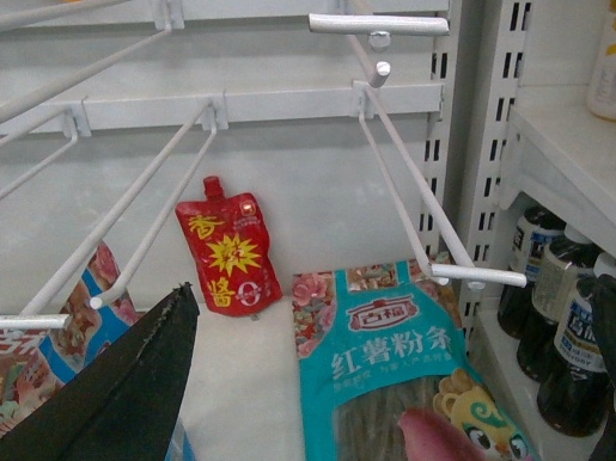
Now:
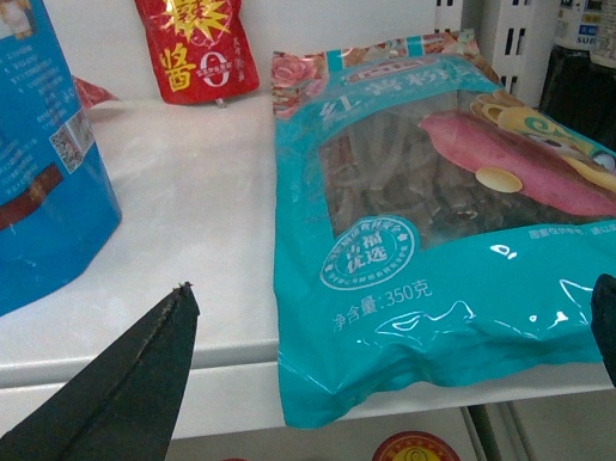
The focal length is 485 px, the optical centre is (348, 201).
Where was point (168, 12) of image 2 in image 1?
[214, 255]
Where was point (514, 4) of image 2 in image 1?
[480, 228]
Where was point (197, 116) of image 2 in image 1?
[237, 333]
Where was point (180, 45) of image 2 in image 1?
[223, 279]
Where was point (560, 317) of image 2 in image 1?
out of view
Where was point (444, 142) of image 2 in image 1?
[413, 452]
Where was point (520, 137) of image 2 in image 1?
[463, 439]
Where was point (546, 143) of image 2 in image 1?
[479, 444]
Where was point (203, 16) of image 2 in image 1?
[241, 256]
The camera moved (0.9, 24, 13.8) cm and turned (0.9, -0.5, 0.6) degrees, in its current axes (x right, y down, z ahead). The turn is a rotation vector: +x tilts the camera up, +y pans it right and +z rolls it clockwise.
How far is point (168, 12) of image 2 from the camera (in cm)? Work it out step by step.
In image 1: (214, 255)
Lens distortion: small
With the camera's turn undone = (214, 255) rotated by (-0.9, 0.5, -0.6) degrees = (219, 264)
Shift in y = 264 − 12 = 252 px
Pixels from centre = 264 − 201 = 63 px
Depth = (focal length × move down − pixels from centre × move ahead) / shift = (485 × 24 − 63 × 13.8) / 252 = (11640 − 869.4) / 252 = 10770.6 / 252 = 42.7 cm
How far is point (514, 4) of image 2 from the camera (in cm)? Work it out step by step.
In image 1: (480, 228)
Lens distortion: small
With the camera's turn undone = (480, 228) rotated by (-0.9, 0.5, -0.6) degrees = (485, 234)
Shift in y = 234 − 4 = 230 px
Pixels from centre = 234 − 201 = 33 px
Depth = (focal length × move down − pixels from centre × move ahead) / shift = (485 × 24 − 33 × 13.8) / 230 = (11640 − 455.4) / 230 = 11184.6 / 230 = 48.6 cm
